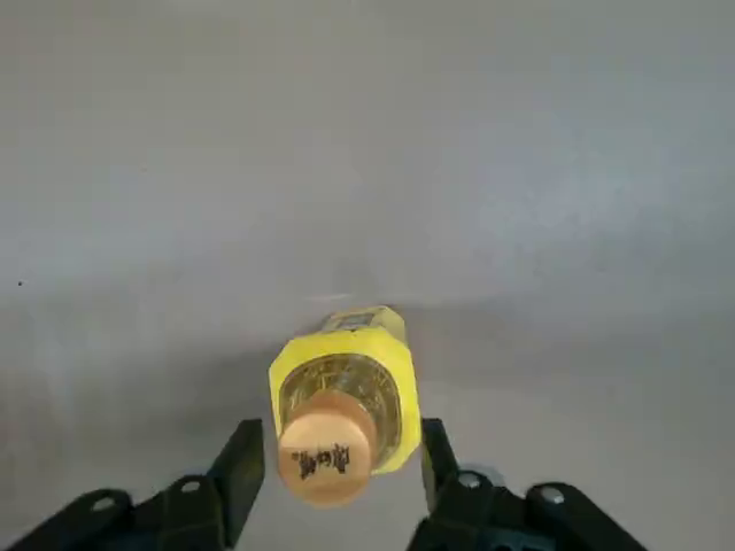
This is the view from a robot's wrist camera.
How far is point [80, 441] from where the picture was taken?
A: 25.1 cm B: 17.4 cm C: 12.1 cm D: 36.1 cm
D
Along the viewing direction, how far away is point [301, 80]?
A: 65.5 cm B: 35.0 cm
B
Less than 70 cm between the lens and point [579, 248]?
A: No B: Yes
B
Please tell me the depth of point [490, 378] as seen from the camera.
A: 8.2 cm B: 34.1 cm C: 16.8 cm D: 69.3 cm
B
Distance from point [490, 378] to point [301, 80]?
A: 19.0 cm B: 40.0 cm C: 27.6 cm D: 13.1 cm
C
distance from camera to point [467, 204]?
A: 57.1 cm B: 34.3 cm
B
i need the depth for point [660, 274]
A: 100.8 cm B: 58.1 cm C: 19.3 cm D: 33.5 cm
D
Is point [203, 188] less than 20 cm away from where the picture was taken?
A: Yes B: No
B
